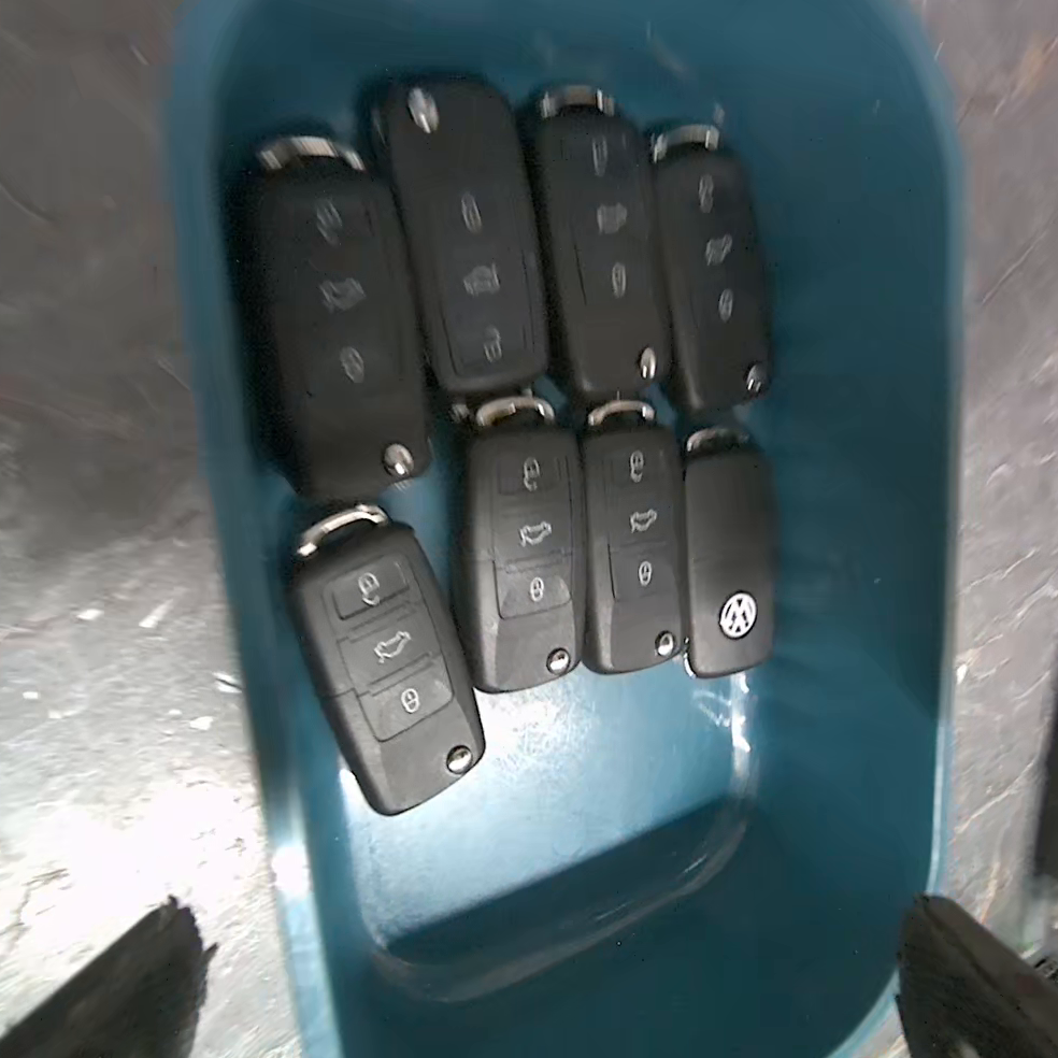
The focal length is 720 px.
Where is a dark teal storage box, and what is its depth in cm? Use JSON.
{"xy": [590, 955], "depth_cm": 21.3}
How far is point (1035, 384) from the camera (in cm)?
29.8
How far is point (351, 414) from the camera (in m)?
0.15
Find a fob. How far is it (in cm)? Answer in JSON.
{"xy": [383, 649], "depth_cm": 16.6}
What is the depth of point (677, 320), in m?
0.19
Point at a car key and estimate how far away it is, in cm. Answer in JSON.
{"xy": [627, 453], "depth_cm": 18.7}
